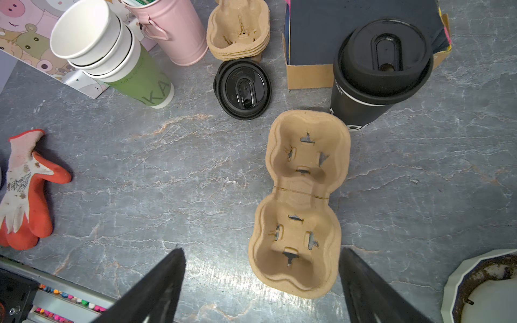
### Is the black cup seen at (383,62) to your left, gripper-wise?
no

### I'd like to know the vertical offset, gripper frame, from my fingers' line to the black cup seen at (383,62). In cm, please. Use signs: + is down.
-8.6

### how far do I still have to push forward to be even with the black cup seen at (383,62)
In cm, please.
13.0

### From the wrist camera view, how far is the pink cup seen at (169,20) from the fingertips in cm?
34.4

